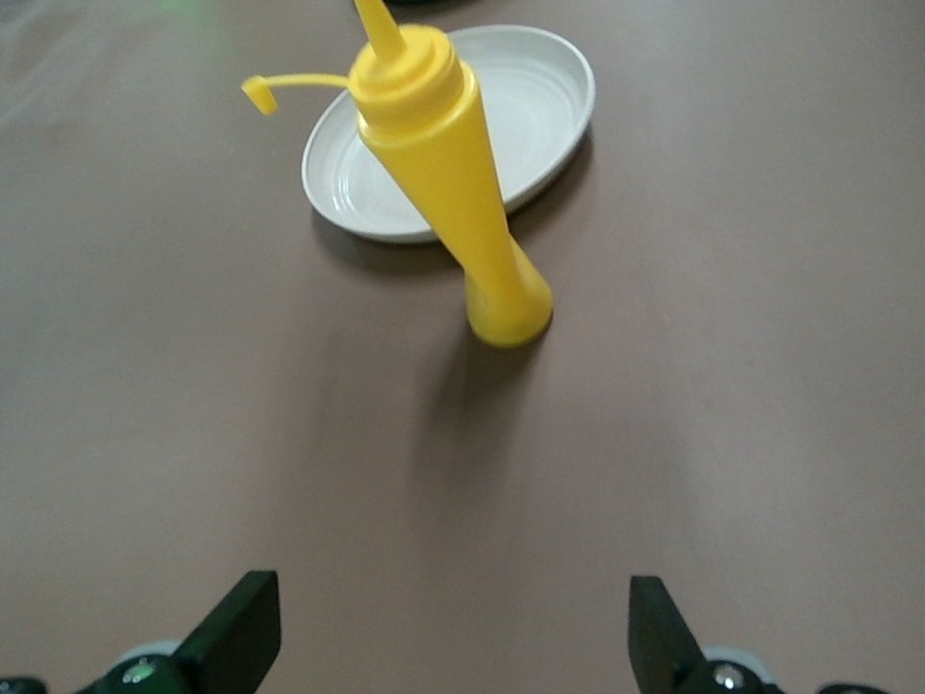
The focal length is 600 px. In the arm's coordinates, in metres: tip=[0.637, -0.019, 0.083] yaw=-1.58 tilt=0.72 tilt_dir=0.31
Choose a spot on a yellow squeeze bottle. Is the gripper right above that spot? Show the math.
Yellow squeeze bottle: pixel (458, 197)
Going straight down, the gripper lands at: (527, 632)
Offset right in the image ≈ 0.005 m, after correcting for the viewing angle (in raw pixels, the point is left of the landing spot)
Offset up in the image ≈ 0.130 m
Image right, in the arm's axes = (cos(yaw), sin(yaw)) = (cos(-1.58), sin(-1.58)) = (-0.009, -1.000)
Image up, in the arm's axes = (-sin(yaw), cos(yaw)) = (1.000, -0.009)
Move = offset right × image right + offset up × image up = 0.005 × (-0.009, -1.000) + 0.130 × (1.000, -0.009) = (0.130, -0.006) m
New position = tip + move = (0.637, -0.019) + (0.130, -0.006) = (0.767, -0.025) m
Distance to move = √(0.130² + (-0.006)²) = 0.130 m
Lined up (within 0.02 m)? 0.130 ≥ 0.02, so no
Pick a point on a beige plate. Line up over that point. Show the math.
Beige plate: pixel (525, 104)
Going straight down, the gripper lands at: (527, 632)
Offset right in the image ≈ 0.015 m
Offset up in the image ≈ 0.323 m
Image right, in the arm's axes = (cos(yaw), sin(yaw)) = (cos(-1.58), sin(-1.58)) = (-0.009, -1.000)
Image up, in the arm's axes = (-sin(yaw), cos(yaw)) = (1.000, -0.009)
Move = offset right × image right + offset up × image up = 0.015 × (-0.009, -1.000) + 0.323 × (1.000, -0.009) = (0.323, -0.018) m
New position = tip + move = (0.637, -0.019) + (0.323, -0.018) = (0.960, -0.037) m
Distance to move = √(0.323² + (-0.018)²) = 0.324 m
Already lined up (within 0.02 m)? 0.324 ≥ 0.02, so no
